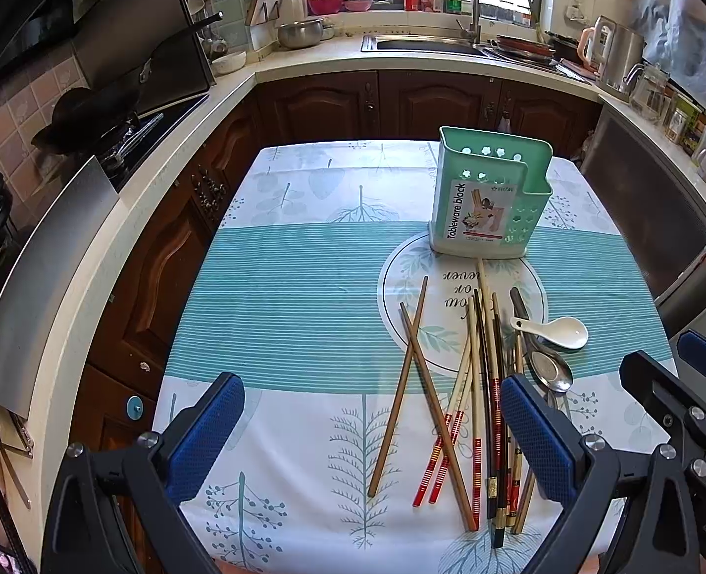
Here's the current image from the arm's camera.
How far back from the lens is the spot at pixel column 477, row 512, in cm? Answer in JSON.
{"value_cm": 19.3}
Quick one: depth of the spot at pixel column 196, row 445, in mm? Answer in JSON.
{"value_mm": 73}
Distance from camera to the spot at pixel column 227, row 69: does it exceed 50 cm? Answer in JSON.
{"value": true}
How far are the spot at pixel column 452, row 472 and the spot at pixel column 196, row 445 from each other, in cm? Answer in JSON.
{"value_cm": 23.1}
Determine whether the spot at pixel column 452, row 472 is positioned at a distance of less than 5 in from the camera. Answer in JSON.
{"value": false}
